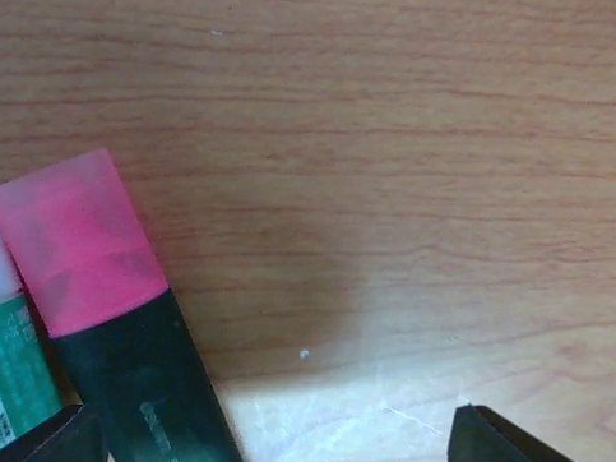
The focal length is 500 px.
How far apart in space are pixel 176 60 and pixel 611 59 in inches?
4.31

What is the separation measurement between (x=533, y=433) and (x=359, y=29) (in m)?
0.118

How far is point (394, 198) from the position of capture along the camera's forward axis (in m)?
0.126

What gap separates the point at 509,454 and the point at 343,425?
0.059 m

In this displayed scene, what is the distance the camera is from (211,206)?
0.381ft

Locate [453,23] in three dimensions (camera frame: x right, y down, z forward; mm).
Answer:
(35, -50, 125)

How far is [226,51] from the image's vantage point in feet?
0.374

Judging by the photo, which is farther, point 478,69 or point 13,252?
point 478,69

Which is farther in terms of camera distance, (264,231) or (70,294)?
(264,231)

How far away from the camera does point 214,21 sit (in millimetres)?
113

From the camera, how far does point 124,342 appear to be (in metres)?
0.098

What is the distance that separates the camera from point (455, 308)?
0.132 metres

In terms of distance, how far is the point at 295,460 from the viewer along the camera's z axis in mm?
126

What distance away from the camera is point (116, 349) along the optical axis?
98 millimetres

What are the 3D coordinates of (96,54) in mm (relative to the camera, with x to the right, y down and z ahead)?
(-46, -39, 108)

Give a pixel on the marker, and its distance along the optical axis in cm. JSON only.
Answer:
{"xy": [120, 331], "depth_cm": 9.8}

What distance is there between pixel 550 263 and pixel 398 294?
0.141 ft

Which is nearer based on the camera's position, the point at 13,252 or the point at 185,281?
the point at 13,252
